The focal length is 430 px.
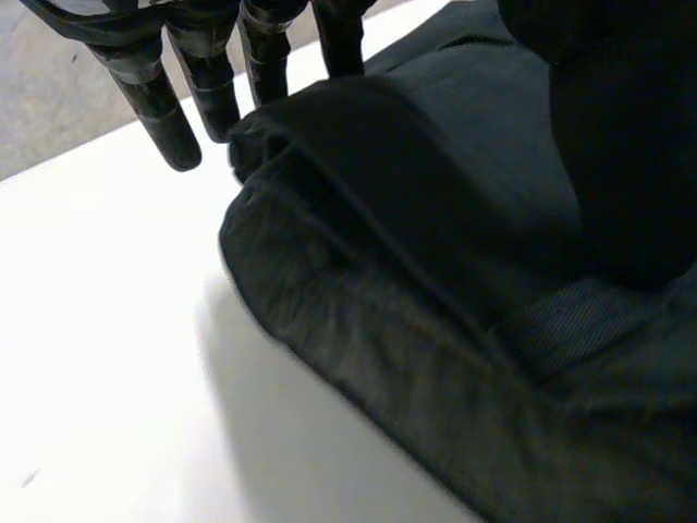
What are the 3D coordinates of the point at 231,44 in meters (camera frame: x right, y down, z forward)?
(-0.179, -0.335, 0.643)

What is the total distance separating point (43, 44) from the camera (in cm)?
55.0

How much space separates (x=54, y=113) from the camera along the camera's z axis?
587mm

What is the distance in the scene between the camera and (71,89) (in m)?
0.583

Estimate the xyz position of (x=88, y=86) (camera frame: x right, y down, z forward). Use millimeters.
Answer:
(-363, -249, 590)

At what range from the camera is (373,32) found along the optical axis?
628mm

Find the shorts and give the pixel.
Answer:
[414,283]

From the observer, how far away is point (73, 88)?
22.99 inches

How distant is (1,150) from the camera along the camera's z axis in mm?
580

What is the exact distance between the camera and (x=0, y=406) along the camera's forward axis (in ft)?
0.596

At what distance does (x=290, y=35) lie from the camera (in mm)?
677
